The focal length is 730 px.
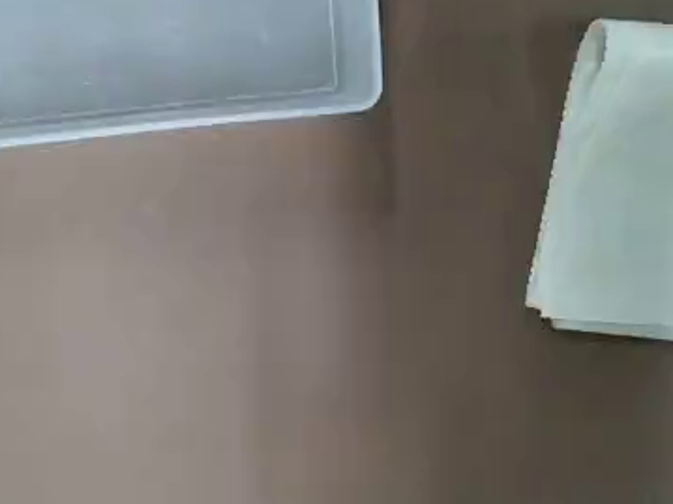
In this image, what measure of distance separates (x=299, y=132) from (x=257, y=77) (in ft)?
0.169

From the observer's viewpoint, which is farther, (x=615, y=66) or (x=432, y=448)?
(x=432, y=448)

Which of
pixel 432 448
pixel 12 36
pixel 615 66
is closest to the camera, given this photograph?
pixel 12 36

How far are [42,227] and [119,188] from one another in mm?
69

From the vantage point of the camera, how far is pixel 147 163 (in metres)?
0.548

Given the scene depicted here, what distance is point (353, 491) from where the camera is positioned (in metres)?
0.611

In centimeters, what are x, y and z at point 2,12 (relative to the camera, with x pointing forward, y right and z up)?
(52.0, -24.8, 17.9)

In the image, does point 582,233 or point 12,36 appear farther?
point 582,233

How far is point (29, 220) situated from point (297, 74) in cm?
23.5

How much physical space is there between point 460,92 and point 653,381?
28.6 cm

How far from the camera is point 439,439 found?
0.612 meters

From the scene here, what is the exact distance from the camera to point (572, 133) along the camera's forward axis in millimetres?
573

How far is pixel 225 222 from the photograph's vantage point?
56.2 centimetres

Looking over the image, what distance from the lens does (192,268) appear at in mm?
565

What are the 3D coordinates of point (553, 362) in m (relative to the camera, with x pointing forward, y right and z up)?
(0.612, 0.174, -0.090)

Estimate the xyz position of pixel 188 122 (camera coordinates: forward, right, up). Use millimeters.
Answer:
(461, -95, 83)

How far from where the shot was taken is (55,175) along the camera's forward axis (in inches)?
21.28

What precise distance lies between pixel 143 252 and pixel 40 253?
82 millimetres

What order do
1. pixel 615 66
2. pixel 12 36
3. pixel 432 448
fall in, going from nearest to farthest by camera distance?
pixel 12 36, pixel 615 66, pixel 432 448

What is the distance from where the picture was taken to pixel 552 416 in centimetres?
62.0

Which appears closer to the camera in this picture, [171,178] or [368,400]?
[171,178]

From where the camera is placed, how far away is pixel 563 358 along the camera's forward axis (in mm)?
612

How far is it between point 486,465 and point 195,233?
309 millimetres
